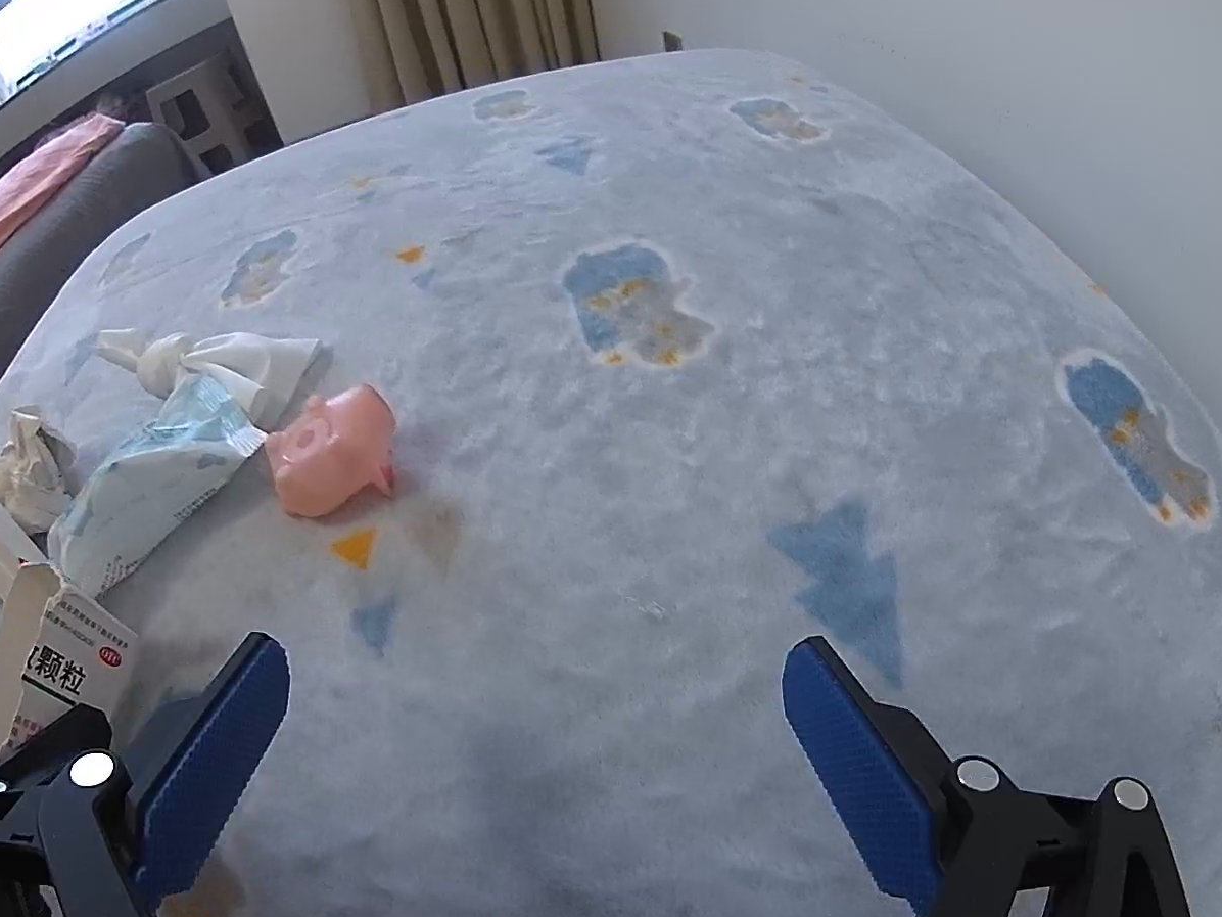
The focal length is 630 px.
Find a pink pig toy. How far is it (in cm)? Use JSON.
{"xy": [329, 452], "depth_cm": 18.6}
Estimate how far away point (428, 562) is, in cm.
18.4
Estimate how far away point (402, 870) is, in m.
0.127
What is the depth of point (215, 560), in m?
0.200
